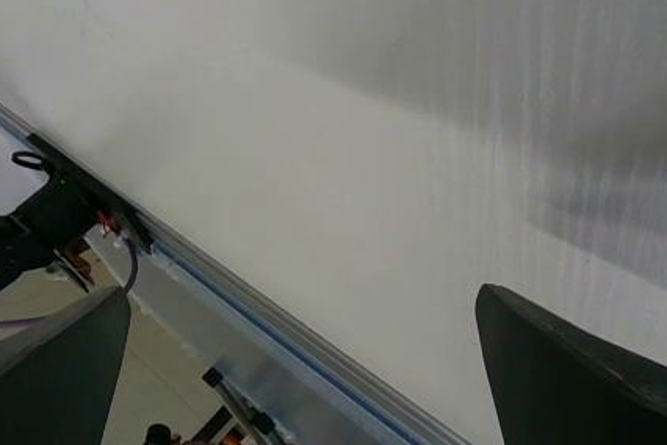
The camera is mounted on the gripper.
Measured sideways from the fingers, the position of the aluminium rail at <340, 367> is 25 millimetres right.
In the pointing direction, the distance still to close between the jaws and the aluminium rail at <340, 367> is 110 millimetres.
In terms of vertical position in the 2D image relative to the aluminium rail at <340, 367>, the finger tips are further up.
